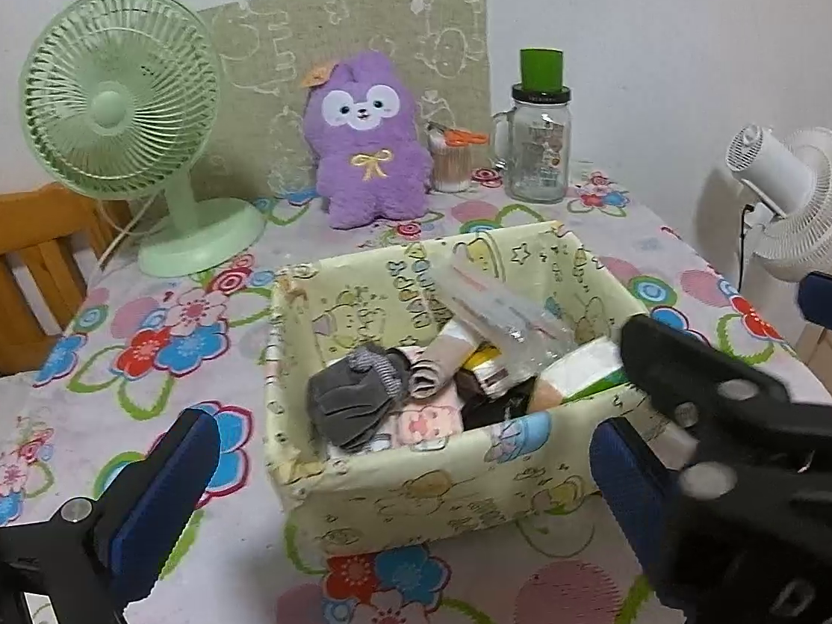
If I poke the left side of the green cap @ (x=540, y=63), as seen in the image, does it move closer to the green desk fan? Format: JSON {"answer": "no"}
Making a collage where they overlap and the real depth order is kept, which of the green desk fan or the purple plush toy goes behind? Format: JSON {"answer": "the purple plush toy"}
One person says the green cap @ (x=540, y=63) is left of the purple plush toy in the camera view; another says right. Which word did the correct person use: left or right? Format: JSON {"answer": "right"}
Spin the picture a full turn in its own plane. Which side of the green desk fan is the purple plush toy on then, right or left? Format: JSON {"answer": "right"}
